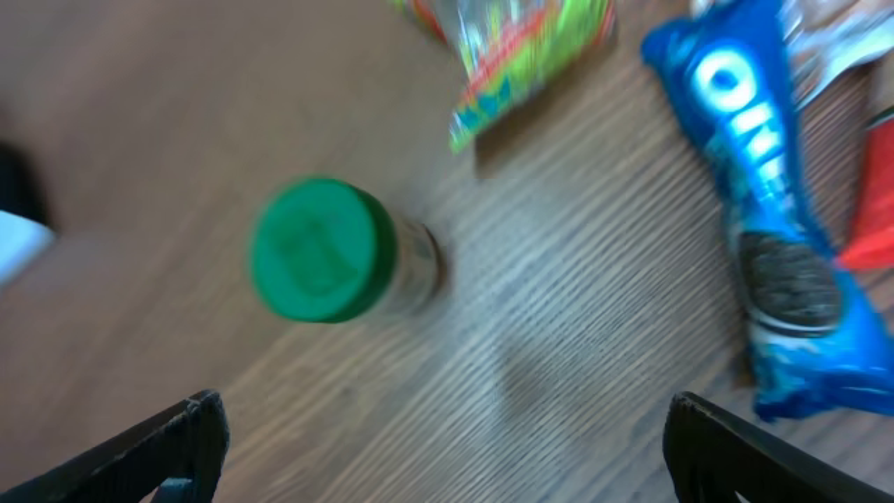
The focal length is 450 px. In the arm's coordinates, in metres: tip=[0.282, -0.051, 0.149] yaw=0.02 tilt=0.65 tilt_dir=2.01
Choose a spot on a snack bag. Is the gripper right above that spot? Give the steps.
Snack bag: at (517, 39)
Going straight down, the gripper lands at: (531, 358)
Offset right in the image ≈ 0.003 m
Offset up in the image ≈ 0.153 m
Image right, in the arm's axes = (cos(yaw), sin(yaw)) = (cos(0.02), sin(0.02)) = (1.000, 0.020)
Image up, in the arm's axes = (-sin(yaw), cos(yaw)) = (-0.020, 1.000)
Move = offset right * image right + offset up * image up = 0.003 * (1.000, 0.020) + 0.153 * (-0.020, 1.000) = (0.000, 0.153) m
New position = tip + move = (0.282, -0.051) + (0.000, 0.153) = (0.282, 0.102) m
Length of the move = sqrt(0.000^2 + 0.153^2) = 0.153 m
Lined up (within 0.02 m)? 0.153 >= 0.02, so no
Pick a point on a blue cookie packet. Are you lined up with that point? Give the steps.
Blue cookie packet: at (715, 55)
Going straight down, the gripper lands at: (531, 358)
Offset right in the image ≈ 0.089 m
Offset up in the image ≈ 0.137 m
Image right, in the arm's axes = (cos(yaw), sin(yaw)) = (cos(0.02), sin(0.02)) = (1.000, 0.020)
Image up, in the arm's axes = (-sin(yaw), cos(yaw)) = (-0.020, 1.000)
Move = offset right * image right + offset up * image up = 0.089 * (1.000, 0.020) + 0.137 * (-0.020, 1.000) = (0.086, 0.139) m
New position = tip + move = (0.282, -0.051) + (0.086, 0.139) = (0.368, 0.088) m
Length of the move = sqrt(0.086^2 + 0.139^2) = 0.163 m
Lined up (within 0.02 m)? 0.163 >= 0.02, so no
